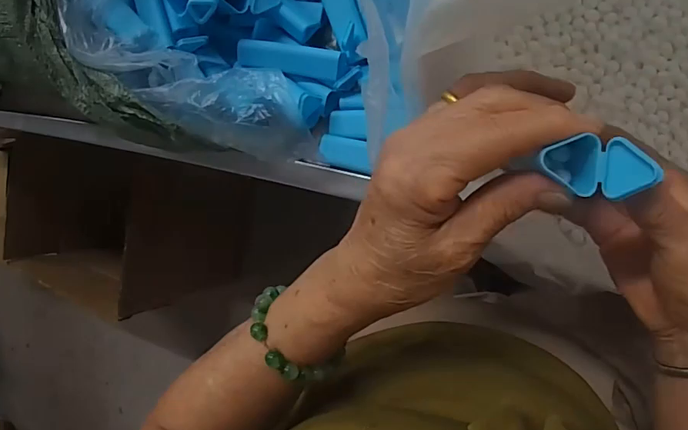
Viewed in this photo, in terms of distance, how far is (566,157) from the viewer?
0.198 metres

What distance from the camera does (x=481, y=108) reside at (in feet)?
0.599

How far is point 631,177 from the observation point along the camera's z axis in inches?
5.99

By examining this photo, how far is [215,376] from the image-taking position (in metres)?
0.262

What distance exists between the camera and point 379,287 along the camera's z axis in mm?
205

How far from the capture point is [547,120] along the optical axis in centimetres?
16.9

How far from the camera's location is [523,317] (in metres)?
0.374

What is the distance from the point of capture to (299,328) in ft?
0.766

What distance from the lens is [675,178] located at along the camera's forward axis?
0.598ft
